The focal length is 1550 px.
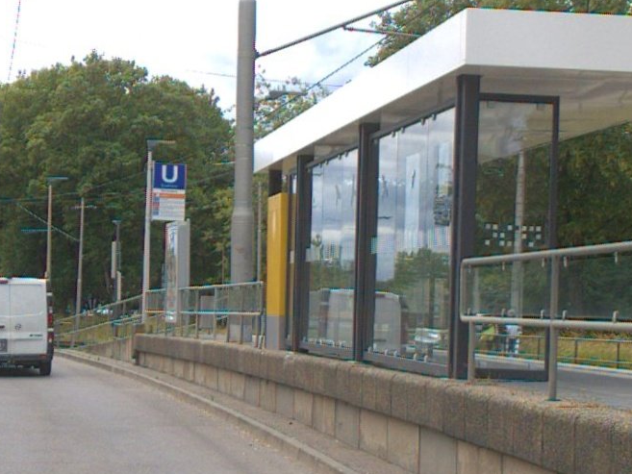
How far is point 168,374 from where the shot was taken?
2941 centimetres

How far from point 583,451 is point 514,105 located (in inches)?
171

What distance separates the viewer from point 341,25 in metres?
25.8

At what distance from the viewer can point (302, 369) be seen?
18052 mm

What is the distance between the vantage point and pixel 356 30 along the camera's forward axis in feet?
84.6

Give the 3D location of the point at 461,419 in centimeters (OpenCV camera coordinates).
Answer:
(105, 127, 1143)

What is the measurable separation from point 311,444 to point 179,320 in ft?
46.0

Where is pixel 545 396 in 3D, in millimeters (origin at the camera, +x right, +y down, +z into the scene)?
(1523, 1012, 10468)

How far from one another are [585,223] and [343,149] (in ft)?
109

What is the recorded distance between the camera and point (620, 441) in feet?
26.8

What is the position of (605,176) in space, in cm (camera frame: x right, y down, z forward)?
(933, -186, 5160)

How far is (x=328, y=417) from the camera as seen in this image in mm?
17046

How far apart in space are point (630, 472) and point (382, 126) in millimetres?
8186

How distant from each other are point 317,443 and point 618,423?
7835mm

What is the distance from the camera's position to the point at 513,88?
1299cm

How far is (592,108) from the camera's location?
1412cm

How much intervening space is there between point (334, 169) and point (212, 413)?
192 inches

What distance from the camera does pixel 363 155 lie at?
16012 millimetres
